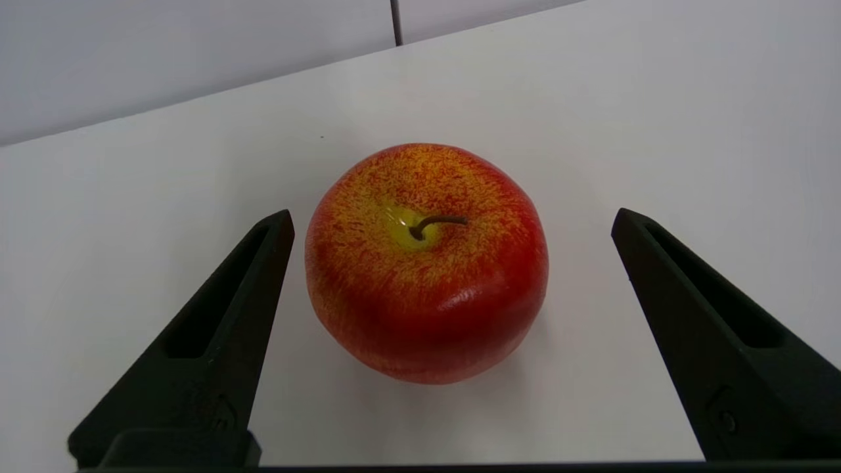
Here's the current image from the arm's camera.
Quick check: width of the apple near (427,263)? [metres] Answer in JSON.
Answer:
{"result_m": 0.077}
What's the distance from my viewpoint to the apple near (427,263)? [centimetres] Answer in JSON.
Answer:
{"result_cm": 12.0}
